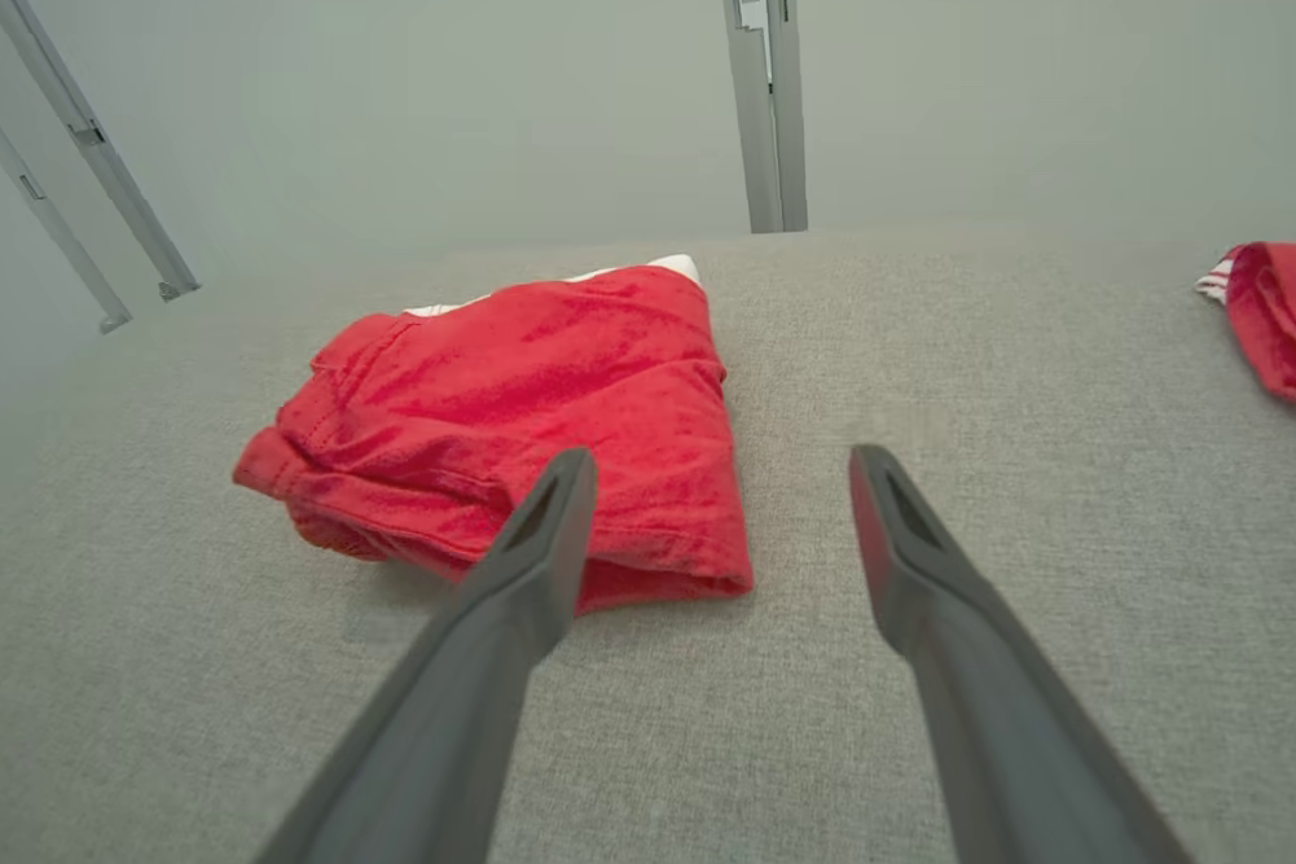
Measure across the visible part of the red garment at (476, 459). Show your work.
Physical span ~ 15.2 cm
Endpoints: (257, 490), (728, 425)
Span in pixels = sqrt((728 - 257)**2 + (490 - 425)**2) = 475 px
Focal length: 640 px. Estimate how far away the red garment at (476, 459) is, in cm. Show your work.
Depth = focal length * physical span / span in pixels = 640 * 15.2 / 475 = 20.5 cm
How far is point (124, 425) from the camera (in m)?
0.378
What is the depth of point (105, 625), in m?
0.256
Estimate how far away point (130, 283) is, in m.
1.032
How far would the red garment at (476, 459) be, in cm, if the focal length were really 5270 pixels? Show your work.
Depth = focal length * physical span / span in pixels = 5270 * 15.2 / 475 = 168.6 cm
